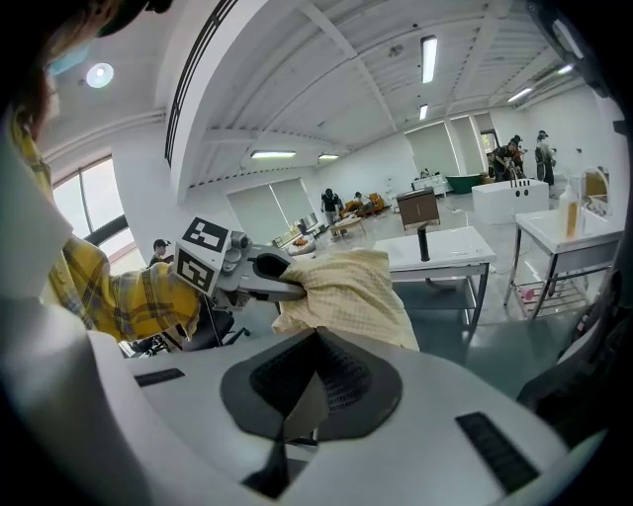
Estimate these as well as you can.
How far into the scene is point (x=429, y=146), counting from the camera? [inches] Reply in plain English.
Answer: From the lens, point (x=429, y=146) is about 141.7in away.
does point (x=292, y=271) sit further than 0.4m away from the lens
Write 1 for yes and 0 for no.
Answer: 0
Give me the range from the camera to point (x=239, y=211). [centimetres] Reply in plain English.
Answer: The camera is separated from point (x=239, y=211) by 377.7cm.
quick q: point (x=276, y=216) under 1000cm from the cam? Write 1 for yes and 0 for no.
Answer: 1
